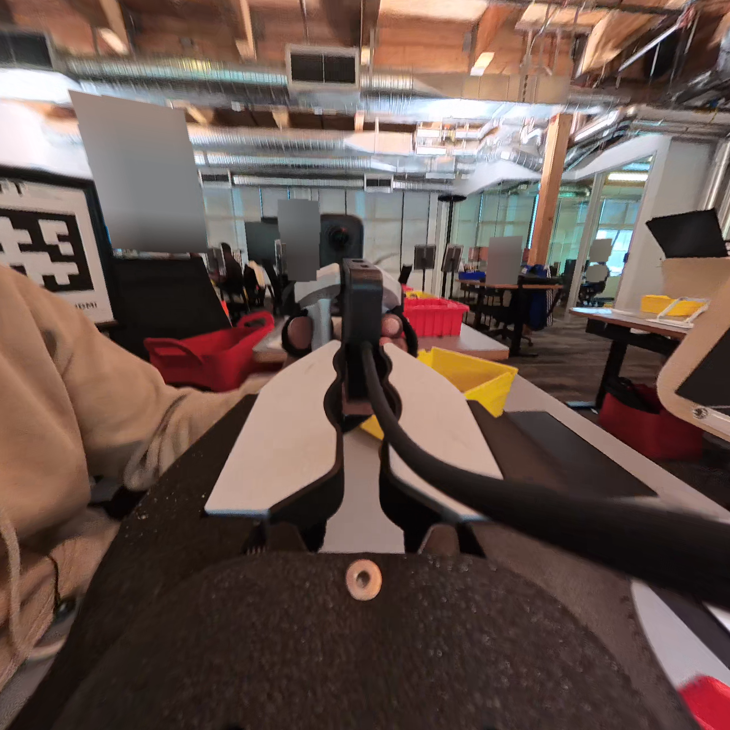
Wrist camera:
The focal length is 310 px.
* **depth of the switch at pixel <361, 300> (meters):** 0.122
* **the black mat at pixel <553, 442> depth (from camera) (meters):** 0.548
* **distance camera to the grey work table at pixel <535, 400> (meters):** 0.713
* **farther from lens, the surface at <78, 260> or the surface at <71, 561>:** surface at <78, 260>
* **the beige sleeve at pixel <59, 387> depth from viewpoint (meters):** 0.314
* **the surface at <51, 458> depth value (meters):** 0.291
